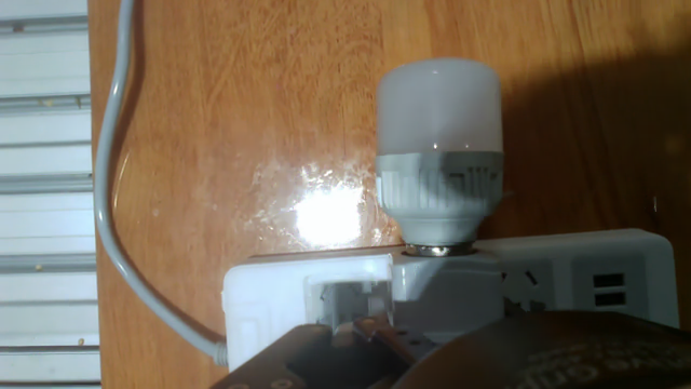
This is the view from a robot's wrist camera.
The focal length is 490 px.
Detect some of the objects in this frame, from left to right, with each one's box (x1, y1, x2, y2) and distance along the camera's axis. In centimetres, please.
1. white power strip: [222, 229, 679, 371], 22.8 cm
2. white light bulb: [377, 58, 503, 156], 17.2 cm

